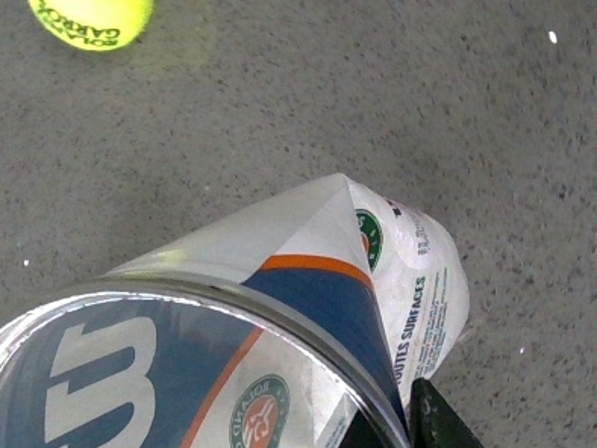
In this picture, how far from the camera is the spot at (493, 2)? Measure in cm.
30.3 centimetres

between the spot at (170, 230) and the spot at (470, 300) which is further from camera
The spot at (170, 230)

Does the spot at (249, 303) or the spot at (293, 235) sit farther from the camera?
The spot at (293, 235)

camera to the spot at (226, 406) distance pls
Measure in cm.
12.4 centimetres

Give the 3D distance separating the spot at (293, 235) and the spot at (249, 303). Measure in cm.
2.9 centimetres

